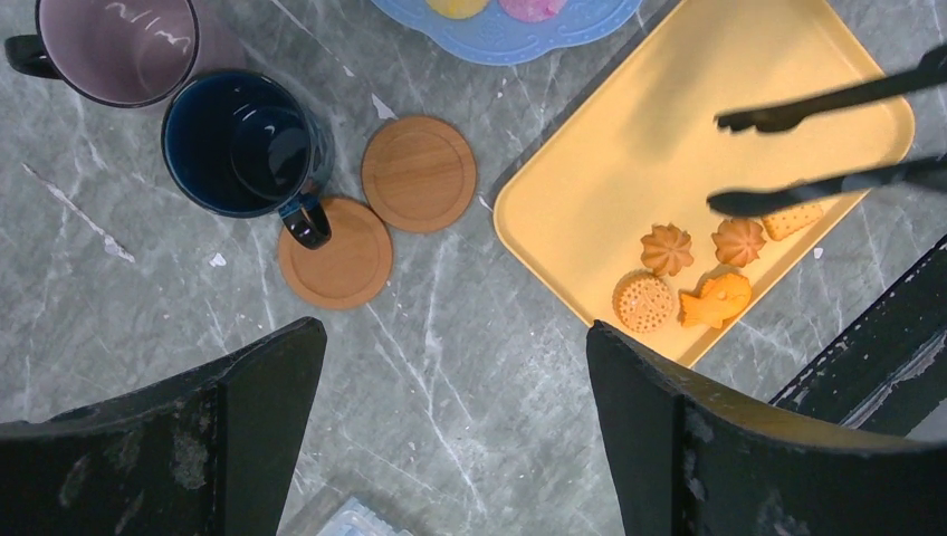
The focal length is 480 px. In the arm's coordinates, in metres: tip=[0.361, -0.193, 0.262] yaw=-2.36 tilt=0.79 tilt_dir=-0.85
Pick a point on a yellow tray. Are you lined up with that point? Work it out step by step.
Yellow tray: at (625, 172)
Spot straight below the gripper: (447, 260)
Offset right in the image ≈ 0.144 m
Offset up in the image ≈ 0.074 m
Image right, in the arm's axes = (cos(yaw), sin(yaw)) = (cos(-2.36), sin(-2.36)) = (-0.710, -0.704)
Image up, in the arm's axes = (-sin(yaw), cos(yaw)) = (0.704, -0.710)
Move = offset right * image right + offset up * image up = 0.144 * (-0.710, -0.704) + 0.074 * (0.704, -0.710) = (-0.050, -0.154) m
New position = tip + move = (0.361, -0.193) + (-0.050, -0.154) = (0.311, -0.347) m
Length of the move = sqrt((-0.050)^2 + (-0.154)^2) = 0.162 m
Lined up (within 0.02 m)? 0.162 >= 0.02, so no
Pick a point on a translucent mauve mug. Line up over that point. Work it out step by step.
Translucent mauve mug: at (130, 47)
Spot straight below the gripper: (447, 260)
Offset right in the image ≈ -0.225 m
Offset up in the image ≈ 0.153 m
Image right, in the arm's axes = (cos(yaw), sin(yaw)) = (cos(-2.36), sin(-2.36)) = (-0.710, -0.704)
Image up, in the arm's axes = (-sin(yaw), cos(yaw)) = (0.704, -0.710)
Move = offset right * image right + offset up * image up = -0.225 * (-0.710, -0.704) + 0.153 * (0.704, -0.710) = (0.267, 0.050) m
New position = tip + move = (0.361, -0.193) + (0.267, 0.050) = (0.628, -0.143) m
Length of the move = sqrt(0.267^2 + 0.050^2) = 0.272 m
Lined up already (within 0.02 m)? 0.272 >= 0.02, so no
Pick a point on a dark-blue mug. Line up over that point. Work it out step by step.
Dark-blue mug: at (245, 142)
Spot straight below the gripper: (447, 260)
Offset right in the image ≈ -0.155 m
Offset up in the image ≈ 0.091 m
Image right, in the arm's axes = (cos(yaw), sin(yaw)) = (cos(-2.36), sin(-2.36)) = (-0.710, -0.704)
Image up, in the arm's axes = (-sin(yaw), cos(yaw)) = (0.704, -0.710)
Move = offset right * image right + offset up * image up = -0.155 * (-0.710, -0.704) + 0.091 * (0.704, -0.710) = (0.174, 0.045) m
New position = tip + move = (0.361, -0.193) + (0.174, 0.045) = (0.535, -0.148) m
Length of the move = sqrt(0.174^2 + 0.045^2) = 0.180 m
Lined up already (within 0.02 m)? 0.180 >= 0.02, so no
